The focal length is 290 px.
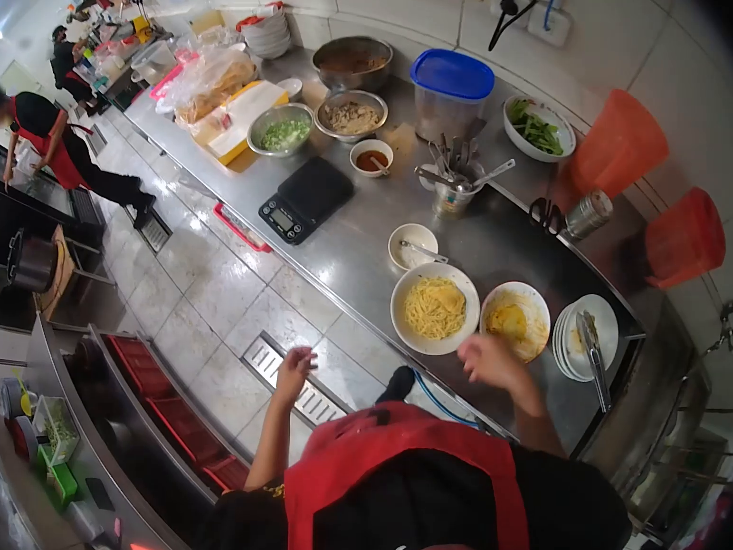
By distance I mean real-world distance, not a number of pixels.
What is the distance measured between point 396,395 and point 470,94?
117.4 cm

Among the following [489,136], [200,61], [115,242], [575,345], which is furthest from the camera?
[115,242]

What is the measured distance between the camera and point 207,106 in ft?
2.329

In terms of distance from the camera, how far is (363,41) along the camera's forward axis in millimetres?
646

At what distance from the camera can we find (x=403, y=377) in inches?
50.85

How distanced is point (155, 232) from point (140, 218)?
0.221 metres

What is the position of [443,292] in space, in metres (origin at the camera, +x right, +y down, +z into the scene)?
(0.136, 0.031, 0.508)

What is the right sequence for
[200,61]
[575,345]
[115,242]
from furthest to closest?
[115,242] > [200,61] > [575,345]

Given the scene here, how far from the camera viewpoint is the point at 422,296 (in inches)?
20.44

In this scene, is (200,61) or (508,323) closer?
(508,323)

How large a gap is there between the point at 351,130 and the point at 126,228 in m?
2.034

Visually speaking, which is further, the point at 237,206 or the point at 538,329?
the point at 237,206

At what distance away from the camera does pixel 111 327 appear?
1.450 m

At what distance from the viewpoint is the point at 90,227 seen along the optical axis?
4.902ft

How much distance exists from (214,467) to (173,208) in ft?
5.574

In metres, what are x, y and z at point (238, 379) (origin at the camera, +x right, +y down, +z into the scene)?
(-0.654, 0.540, 1.344)

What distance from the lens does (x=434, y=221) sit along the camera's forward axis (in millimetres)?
641

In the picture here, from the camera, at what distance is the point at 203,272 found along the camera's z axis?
4.960 ft

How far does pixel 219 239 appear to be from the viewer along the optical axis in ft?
5.195

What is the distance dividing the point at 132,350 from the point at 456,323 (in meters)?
1.575

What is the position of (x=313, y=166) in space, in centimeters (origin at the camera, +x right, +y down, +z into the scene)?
(-11.5, -24.2, 61.5)

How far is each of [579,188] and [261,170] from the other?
735mm

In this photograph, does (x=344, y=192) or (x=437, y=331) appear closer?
(x=437, y=331)
